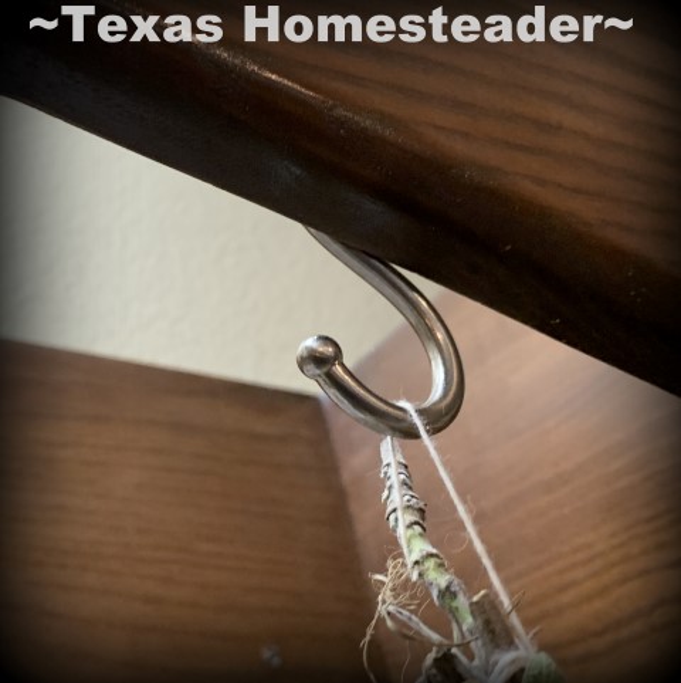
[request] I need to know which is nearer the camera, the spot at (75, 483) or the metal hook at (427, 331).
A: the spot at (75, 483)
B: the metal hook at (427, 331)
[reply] B
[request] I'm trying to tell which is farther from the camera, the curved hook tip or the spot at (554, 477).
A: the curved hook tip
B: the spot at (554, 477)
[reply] B
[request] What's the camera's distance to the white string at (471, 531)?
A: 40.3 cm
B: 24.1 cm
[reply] B
